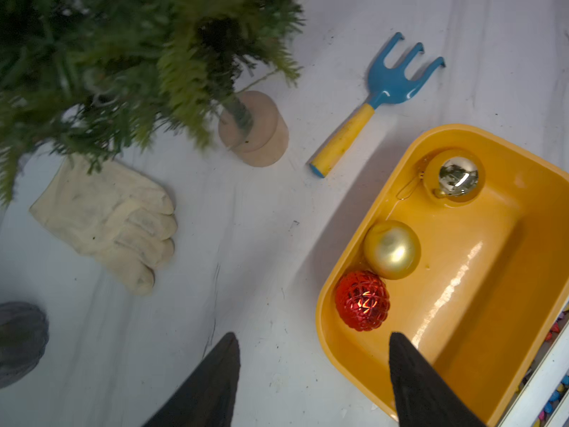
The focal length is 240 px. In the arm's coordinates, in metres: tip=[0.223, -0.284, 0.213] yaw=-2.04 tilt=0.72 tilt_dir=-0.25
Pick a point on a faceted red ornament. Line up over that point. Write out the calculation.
Faceted red ornament: pixel (361, 300)
Going straight down, the gripper lands at: (345, 301)
Offset right in the image ≈ 0.016 m
Offset up in the image ≈ 0.000 m
Image right, in the arm's axes = (cos(yaw), sin(yaw)) = (cos(-2.04), sin(-2.04)) = (-0.452, -0.892)
Image up, in the arm's axes = (-sin(yaw), cos(yaw)) = (0.892, -0.452)
Move = offset right * image right + offset up * image up = 0.016 * (-0.452, -0.892) + 0.000 * (0.892, -0.452) = (-0.007, -0.014) m
New position = tip + move = (0.223, -0.284) + (-0.007, -0.014) = (0.216, -0.298) m
Length of the move = sqrt((-0.007)^2 + (-0.014)^2) = 0.016 m
Lined up before moving (within 0.02 m)? 0.016 < 0.02, so yes
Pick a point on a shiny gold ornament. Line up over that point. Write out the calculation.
Shiny gold ornament: pixel (392, 251)
Going straight down, the gripper lands at: (345, 301)
Offset right in the image ≈ 0.047 m
Offset up in the image ≈ 0.044 m
Image right, in the arm's axes = (cos(yaw), sin(yaw)) = (cos(-2.04), sin(-2.04)) = (-0.452, -0.892)
Image up, in the arm's axes = (-sin(yaw), cos(yaw)) = (0.892, -0.452)
Move = offset right * image right + offset up * image up = 0.047 * (-0.452, -0.892) + 0.044 * (0.892, -0.452) = (0.018, -0.062) m
New position = tip + move = (0.223, -0.284) + (0.018, -0.062) = (0.241, -0.346) m
Length of the move = sqrt(0.018^2 + (-0.062)^2) = 0.065 m
Lined up before moving (within 0.02 m)? 0.065 >= 0.02, so no
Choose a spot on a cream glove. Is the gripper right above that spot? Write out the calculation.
Cream glove: pixel (107, 211)
Going straight down, the gripper lands at: (345, 301)
Offset right in the image ≈ -0.347 m
Offset up in the image ≈ 0.105 m
Image right, in the arm's axes = (cos(yaw), sin(yaw)) = (cos(-2.04), sin(-2.04)) = (-0.452, -0.892)
Image up, in the arm's axes = (-sin(yaw), cos(yaw)) = (0.892, -0.452)
Move = offset right * image right + offset up * image up = -0.347 * (-0.452, -0.892) + 0.105 * (0.892, -0.452) = (0.251, 0.262) m
New position = tip + move = (0.223, -0.284) + (0.251, 0.262) = (0.474, -0.022) m
Length of the move = sqrt(0.251^2 + 0.262^2) = 0.363 m
Lined up (within 0.02 m)? 0.363 >= 0.02, so no
